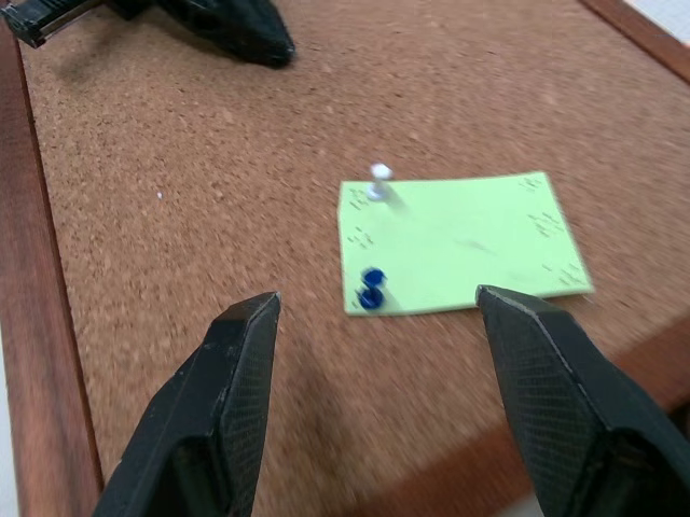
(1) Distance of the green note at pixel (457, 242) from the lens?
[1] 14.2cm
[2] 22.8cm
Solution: 1
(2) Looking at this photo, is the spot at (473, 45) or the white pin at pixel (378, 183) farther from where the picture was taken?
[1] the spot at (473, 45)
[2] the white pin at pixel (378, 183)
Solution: 1
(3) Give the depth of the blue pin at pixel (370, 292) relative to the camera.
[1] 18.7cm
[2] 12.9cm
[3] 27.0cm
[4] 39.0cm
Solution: 2
